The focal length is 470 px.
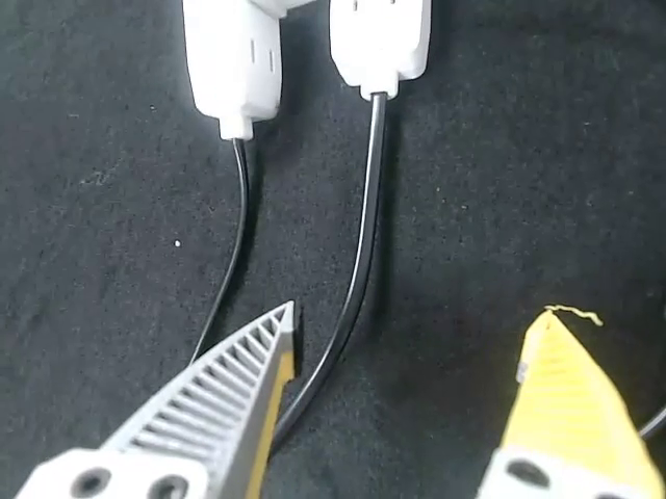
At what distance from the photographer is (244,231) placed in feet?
0.558

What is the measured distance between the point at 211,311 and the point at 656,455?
0.137m

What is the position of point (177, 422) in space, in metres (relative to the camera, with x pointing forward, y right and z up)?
(0.087, -0.028, -0.032)

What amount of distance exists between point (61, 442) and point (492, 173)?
183mm

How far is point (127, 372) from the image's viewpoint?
17.6 cm

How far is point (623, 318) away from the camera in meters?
0.128

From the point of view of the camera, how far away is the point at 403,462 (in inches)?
5.46

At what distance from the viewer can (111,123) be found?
0.654 feet

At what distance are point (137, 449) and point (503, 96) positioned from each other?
13.9 cm

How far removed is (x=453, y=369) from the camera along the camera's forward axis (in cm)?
13.9

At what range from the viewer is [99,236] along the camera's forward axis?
0.190 m

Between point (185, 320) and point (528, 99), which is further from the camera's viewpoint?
point (185, 320)

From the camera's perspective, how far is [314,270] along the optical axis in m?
0.159

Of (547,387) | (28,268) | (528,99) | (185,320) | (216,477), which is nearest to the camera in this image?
(216,477)

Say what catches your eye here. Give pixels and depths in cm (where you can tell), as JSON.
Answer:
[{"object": "black cable", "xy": [359, 270]}, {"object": "white plugs", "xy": [234, 52], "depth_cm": 15.3}]

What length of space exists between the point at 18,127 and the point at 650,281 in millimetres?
256

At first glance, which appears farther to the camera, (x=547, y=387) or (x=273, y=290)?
(x=273, y=290)

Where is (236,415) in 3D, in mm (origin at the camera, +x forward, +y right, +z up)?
(90, -18, -31)
